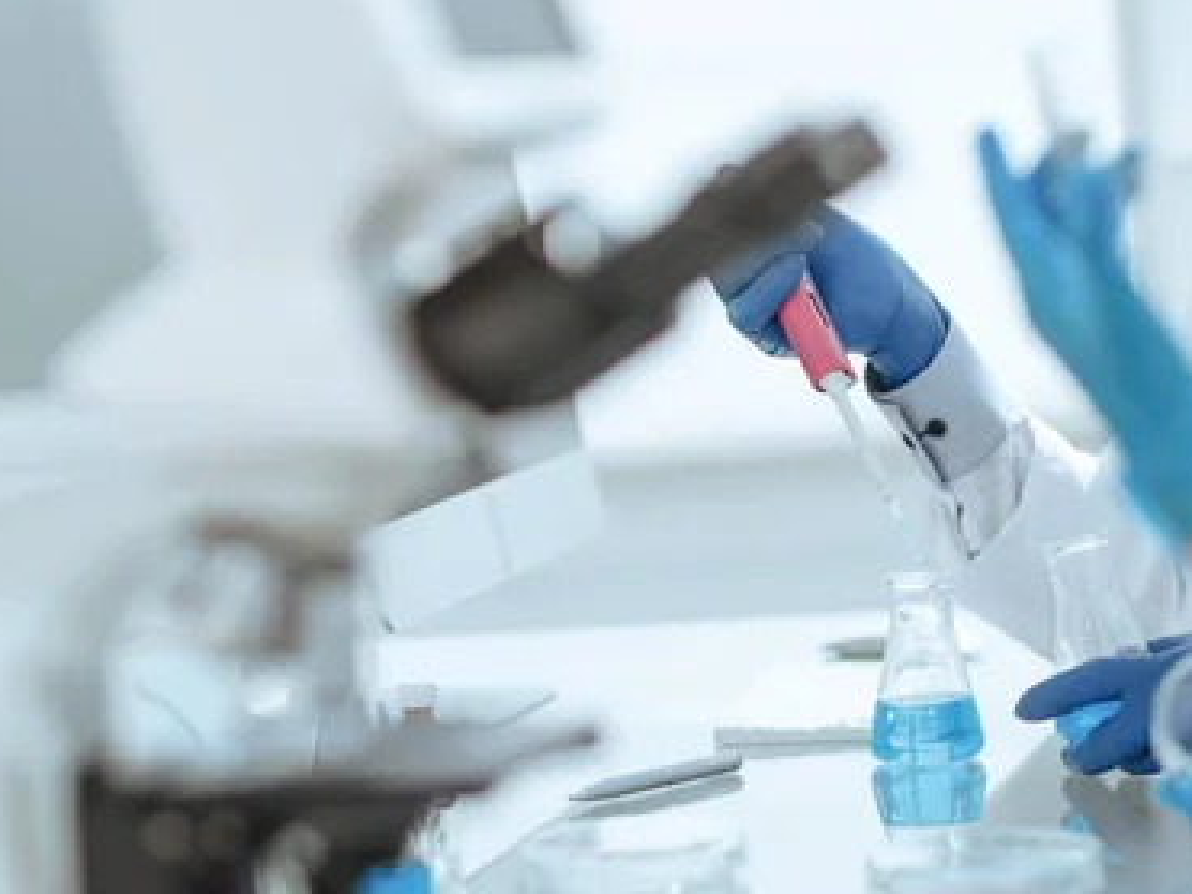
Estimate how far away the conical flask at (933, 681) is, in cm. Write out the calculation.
Edge pixels: (927, 572), (926, 767)
Real size ≈ 14.7 cm
Size in the image = √((927 − 926)² + (767 − 572)²) = 195 px
Focal length ≈ 2400 px
Depth = focal length × real size ÷ size in the image = 2400 × 14.7 ÷ 195 = 180.9 cm
